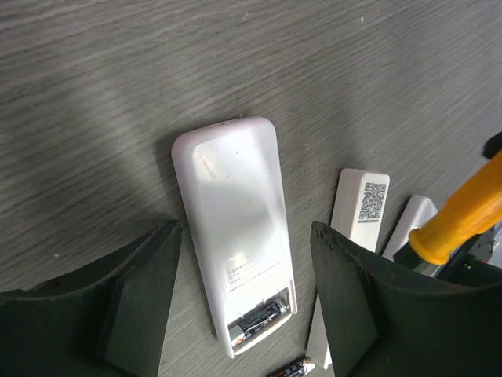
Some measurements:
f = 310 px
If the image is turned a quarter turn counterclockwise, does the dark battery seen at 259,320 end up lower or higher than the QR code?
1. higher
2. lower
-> 2
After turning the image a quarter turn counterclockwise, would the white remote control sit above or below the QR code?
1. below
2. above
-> 1
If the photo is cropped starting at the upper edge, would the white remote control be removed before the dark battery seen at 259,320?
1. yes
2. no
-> 1
